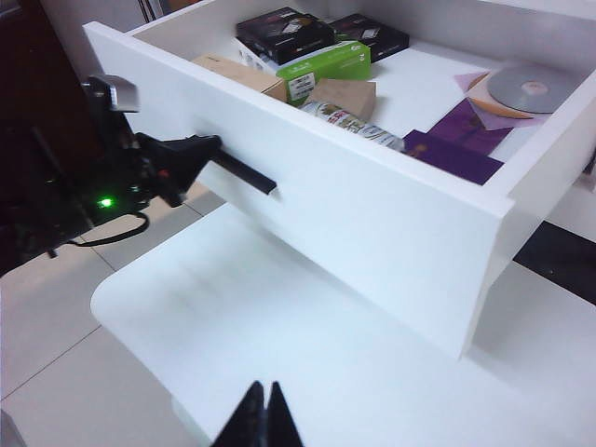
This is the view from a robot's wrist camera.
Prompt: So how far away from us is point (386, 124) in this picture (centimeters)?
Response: Depth: 53.8 centimeters.

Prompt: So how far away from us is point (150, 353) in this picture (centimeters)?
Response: Depth: 54.7 centimeters.

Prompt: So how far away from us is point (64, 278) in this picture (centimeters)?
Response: Depth: 169.1 centimeters.

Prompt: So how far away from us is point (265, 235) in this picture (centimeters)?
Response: Depth: 67.5 centimeters.

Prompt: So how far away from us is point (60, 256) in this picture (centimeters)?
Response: Depth: 178.8 centimeters.

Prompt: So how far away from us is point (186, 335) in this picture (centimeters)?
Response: Depth: 55.9 centimeters.

